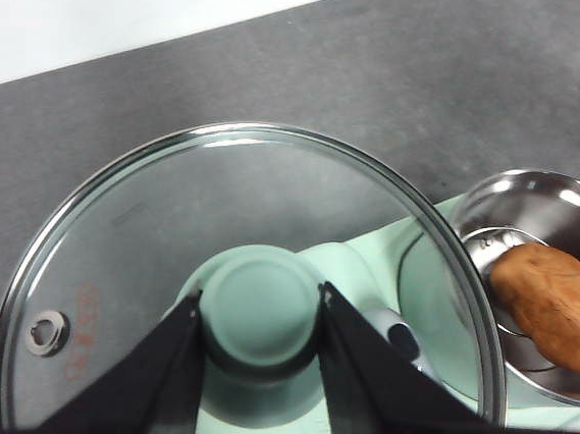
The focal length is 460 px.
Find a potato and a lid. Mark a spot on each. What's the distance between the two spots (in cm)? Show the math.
Potato: at (535, 276), depth ~ 31.5 cm
Lid: at (87, 286), depth ~ 15.5 cm
Gap in the image plane ~ 24.5 cm
Depth gap = 31.5 - 15.5 = 16.0 cm
Distance = sqrt(gap in the image plane**2 + depth gap**2) = sqrt(24.5**2 + 16.0**2) = 29.3 cm
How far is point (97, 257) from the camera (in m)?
0.16
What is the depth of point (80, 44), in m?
0.50
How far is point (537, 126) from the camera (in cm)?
53.4
